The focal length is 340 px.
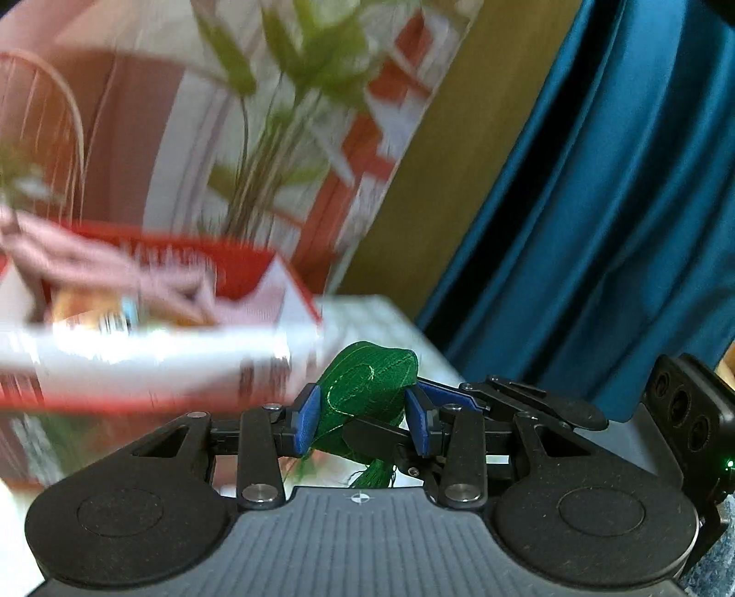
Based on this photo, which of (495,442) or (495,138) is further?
(495,138)

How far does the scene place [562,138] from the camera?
0.580 meters

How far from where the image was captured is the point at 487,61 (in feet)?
1.646

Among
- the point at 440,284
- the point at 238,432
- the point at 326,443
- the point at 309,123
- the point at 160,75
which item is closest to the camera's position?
the point at 238,432

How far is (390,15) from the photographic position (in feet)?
1.257

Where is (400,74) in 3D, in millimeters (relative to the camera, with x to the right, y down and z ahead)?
(58, -385, 462)

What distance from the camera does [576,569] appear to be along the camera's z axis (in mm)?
35

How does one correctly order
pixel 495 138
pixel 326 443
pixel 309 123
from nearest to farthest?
pixel 326 443 → pixel 309 123 → pixel 495 138

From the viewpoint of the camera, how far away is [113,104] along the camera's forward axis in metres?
0.288

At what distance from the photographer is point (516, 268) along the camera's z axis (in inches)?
24.26

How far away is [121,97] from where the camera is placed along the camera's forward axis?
0.289 m

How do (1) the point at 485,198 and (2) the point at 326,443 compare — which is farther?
(1) the point at 485,198

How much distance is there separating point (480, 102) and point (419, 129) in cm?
15.8

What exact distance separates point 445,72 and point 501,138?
9.05 inches

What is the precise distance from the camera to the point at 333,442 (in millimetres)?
142

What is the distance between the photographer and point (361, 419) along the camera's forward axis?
0.137 meters

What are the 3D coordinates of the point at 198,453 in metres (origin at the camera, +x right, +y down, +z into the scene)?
(-0.040, 0.034, 0.071)

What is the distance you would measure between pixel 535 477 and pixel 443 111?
633 millimetres

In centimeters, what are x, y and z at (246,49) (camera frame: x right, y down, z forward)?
(-15.6, -34.7, 33.9)

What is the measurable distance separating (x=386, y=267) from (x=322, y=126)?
0.332 meters

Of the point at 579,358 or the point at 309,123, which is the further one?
the point at 579,358

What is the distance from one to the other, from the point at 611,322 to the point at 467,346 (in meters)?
0.333

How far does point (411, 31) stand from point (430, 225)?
40.3 cm
